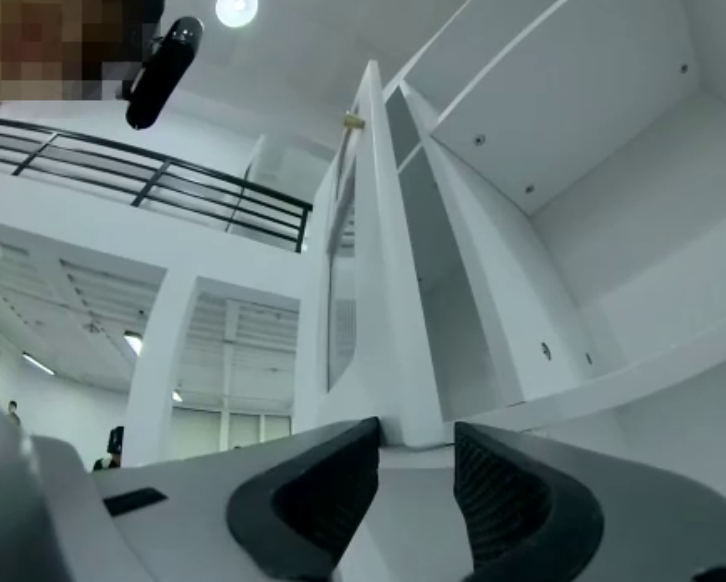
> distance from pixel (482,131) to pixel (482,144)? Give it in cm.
1.9 cm
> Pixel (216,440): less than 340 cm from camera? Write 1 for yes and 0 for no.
0
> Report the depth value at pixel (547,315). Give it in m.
0.188 m
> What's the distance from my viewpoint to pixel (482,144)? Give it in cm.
27.5 cm
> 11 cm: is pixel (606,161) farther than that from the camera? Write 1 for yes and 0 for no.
1
